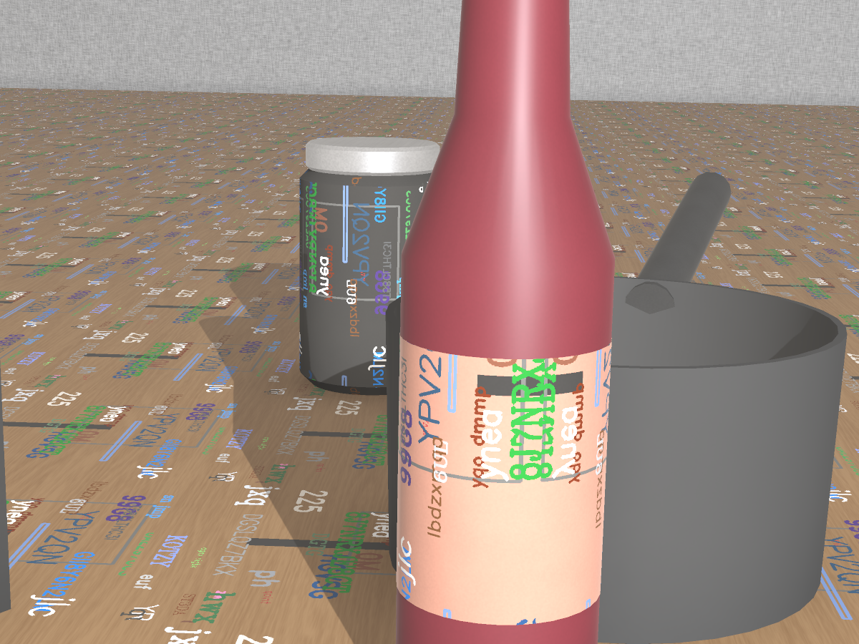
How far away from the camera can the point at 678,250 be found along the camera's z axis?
0.658m

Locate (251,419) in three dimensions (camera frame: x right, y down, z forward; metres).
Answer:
(-0.091, 0.050, 0.742)

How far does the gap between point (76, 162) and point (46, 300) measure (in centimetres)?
99.8

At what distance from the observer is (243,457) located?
67.9 centimetres

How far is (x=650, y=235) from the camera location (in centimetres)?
141.2

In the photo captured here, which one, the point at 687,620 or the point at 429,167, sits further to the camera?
the point at 429,167

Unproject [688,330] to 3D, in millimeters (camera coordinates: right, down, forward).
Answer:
(110, 4, 617)

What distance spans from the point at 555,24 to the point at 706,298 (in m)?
0.250

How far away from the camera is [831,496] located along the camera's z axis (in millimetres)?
638

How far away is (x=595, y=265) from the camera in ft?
1.275

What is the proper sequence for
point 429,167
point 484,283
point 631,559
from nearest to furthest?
point 484,283
point 631,559
point 429,167

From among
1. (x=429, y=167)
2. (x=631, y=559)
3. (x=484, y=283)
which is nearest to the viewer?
(x=484, y=283)

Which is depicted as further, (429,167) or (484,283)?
(429,167)

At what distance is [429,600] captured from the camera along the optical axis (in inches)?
15.96

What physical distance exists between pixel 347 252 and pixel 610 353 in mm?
383

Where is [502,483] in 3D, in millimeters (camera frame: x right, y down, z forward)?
(20, 43, 390)

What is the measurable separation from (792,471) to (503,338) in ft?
0.513

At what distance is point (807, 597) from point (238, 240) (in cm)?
88.3

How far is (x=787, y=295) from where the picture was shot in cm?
111.2

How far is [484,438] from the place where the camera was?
38.8 cm

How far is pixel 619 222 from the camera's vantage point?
4.897 feet

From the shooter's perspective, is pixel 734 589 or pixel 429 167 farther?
pixel 429 167

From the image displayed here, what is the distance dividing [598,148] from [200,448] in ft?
5.725
